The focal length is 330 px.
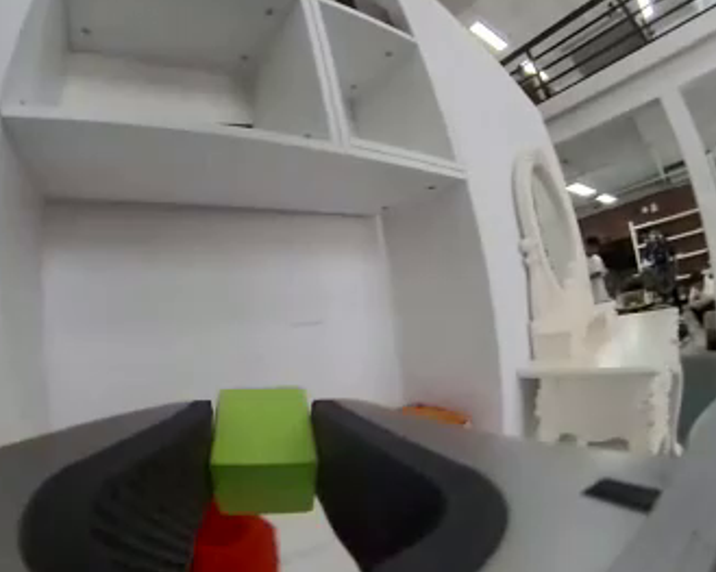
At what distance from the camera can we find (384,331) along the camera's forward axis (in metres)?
0.712

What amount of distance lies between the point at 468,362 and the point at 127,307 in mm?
573

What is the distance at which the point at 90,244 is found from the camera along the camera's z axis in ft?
1.182

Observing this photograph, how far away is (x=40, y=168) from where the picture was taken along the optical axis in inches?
9.36

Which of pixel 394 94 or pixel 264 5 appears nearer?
pixel 264 5

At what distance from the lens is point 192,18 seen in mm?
384

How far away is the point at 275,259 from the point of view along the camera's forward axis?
565mm

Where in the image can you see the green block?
(262,446)

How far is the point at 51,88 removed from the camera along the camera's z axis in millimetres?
270

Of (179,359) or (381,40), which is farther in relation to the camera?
(381,40)

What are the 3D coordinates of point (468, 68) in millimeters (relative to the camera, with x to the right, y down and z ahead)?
(515, -870, 1245)

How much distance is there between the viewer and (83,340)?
1.138ft

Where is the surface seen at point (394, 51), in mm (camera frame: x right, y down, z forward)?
(105, -475, 603)

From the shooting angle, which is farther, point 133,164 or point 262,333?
point 262,333

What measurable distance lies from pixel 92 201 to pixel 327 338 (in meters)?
0.468

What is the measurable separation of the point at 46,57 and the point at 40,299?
0.333 m

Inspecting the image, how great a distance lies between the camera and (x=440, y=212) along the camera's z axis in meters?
0.630

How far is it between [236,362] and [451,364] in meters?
0.387
